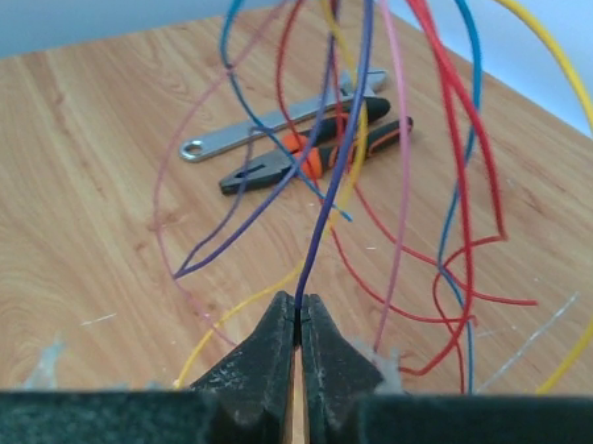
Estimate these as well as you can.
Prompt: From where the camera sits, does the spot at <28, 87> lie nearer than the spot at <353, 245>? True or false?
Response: false

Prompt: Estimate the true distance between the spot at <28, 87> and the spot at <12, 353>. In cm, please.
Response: 32.0

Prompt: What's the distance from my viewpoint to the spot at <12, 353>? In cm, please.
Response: 31.3

